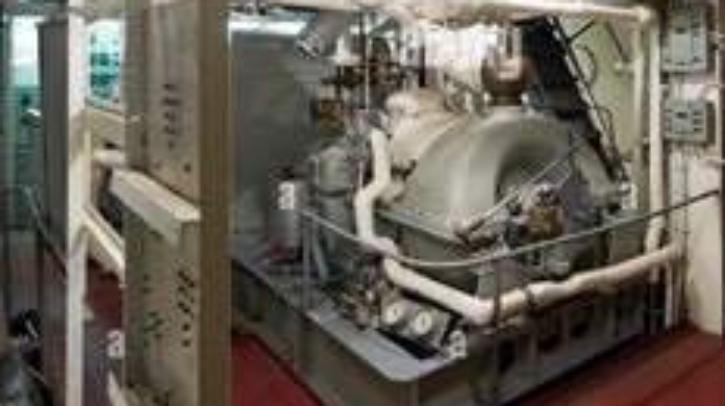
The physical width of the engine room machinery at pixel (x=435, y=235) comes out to 2.16 m.
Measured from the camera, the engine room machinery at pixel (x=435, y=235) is 4.22 m away.
